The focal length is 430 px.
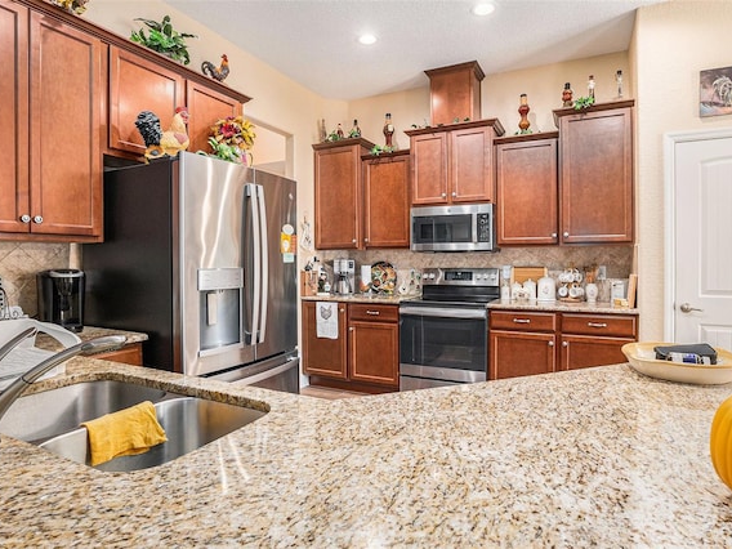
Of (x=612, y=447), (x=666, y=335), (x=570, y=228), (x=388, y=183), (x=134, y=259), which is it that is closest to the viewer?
(x=612, y=447)

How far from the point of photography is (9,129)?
1.88 meters

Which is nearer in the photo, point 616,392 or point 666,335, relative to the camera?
point 616,392

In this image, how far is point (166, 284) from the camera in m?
2.15

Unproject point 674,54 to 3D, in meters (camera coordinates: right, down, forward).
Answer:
(2.10, -1.50, 2.90)

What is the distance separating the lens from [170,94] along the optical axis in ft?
8.61

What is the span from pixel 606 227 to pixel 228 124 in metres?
2.85

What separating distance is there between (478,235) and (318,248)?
168cm

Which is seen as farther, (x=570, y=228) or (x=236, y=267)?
(x=570, y=228)

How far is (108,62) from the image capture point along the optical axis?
2284mm

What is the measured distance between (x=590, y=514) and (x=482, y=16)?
133 inches

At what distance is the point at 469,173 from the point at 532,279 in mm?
1114

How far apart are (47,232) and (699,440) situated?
99.3 inches

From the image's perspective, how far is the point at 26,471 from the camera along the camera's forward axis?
29.0 inches

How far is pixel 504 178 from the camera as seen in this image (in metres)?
3.71

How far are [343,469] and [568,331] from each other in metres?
2.93

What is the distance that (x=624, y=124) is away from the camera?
3.23 meters

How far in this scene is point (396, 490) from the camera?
65 centimetres

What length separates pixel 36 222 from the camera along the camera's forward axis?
1.99 metres

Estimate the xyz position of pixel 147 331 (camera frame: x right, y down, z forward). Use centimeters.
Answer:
(-111, 29, 221)

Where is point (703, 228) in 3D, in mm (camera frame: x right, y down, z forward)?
(2231, -303, 2816)

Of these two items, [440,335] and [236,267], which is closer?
[236,267]

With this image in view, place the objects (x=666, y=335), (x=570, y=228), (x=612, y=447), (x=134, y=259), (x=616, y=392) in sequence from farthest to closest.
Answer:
(x=570, y=228), (x=666, y=335), (x=134, y=259), (x=616, y=392), (x=612, y=447)
